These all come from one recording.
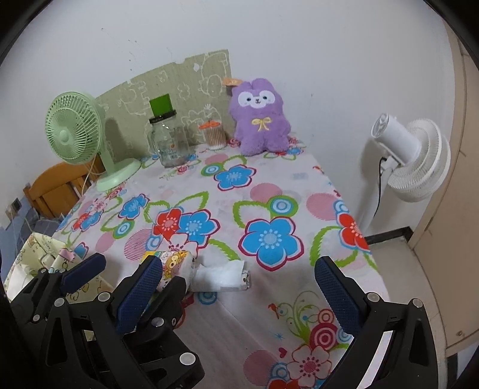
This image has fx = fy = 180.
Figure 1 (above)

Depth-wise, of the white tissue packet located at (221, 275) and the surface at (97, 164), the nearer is the white tissue packet located at (221, 275).
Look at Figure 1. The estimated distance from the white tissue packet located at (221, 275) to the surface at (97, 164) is 68.8 centimeters.
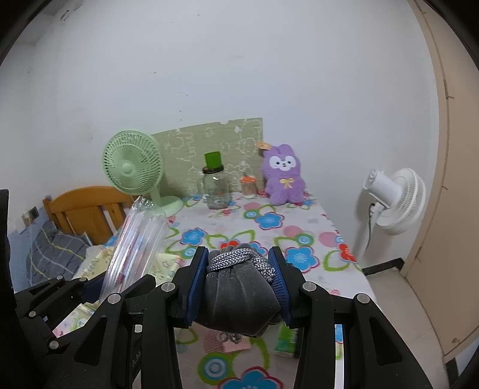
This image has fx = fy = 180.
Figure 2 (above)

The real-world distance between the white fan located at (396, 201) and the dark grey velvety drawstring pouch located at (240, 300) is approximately 74.1 centimeters.
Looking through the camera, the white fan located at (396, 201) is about 51.3 centimeters away.
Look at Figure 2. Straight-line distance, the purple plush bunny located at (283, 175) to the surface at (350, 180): 36.9 centimeters.
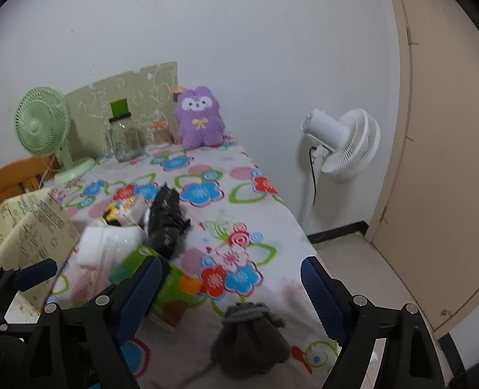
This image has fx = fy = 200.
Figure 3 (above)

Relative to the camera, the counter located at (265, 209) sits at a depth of 29.4 centimeters.
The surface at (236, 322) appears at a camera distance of 12.3 centimeters.
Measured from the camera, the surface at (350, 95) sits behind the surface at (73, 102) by 23.1 centimeters.
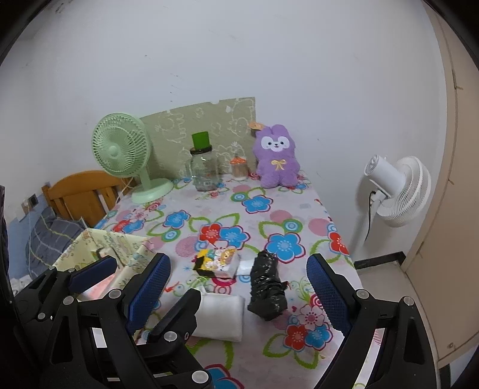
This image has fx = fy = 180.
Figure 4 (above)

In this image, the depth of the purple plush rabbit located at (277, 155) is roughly 53.4 centimeters.
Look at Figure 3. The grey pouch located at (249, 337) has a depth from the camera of 10.9 centimeters.
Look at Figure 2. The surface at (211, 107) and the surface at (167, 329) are 68.0 centimeters apart.
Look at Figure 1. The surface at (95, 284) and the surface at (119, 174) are 38.6 centimeters apart.
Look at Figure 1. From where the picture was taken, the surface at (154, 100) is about 34.8 centimeters away.
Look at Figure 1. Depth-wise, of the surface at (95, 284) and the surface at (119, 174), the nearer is the surface at (95, 284).
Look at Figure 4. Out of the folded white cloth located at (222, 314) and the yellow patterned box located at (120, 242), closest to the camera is the folded white cloth.
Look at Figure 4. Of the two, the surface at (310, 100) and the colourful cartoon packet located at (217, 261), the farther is the surface at (310, 100).
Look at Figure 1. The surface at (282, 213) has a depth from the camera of 25.8 centimeters.
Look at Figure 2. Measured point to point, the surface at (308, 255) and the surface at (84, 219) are 113.0 centimeters apart.
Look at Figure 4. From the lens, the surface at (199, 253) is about 32.5 centimeters away.
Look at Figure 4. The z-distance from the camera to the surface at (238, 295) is 24.5 centimeters.
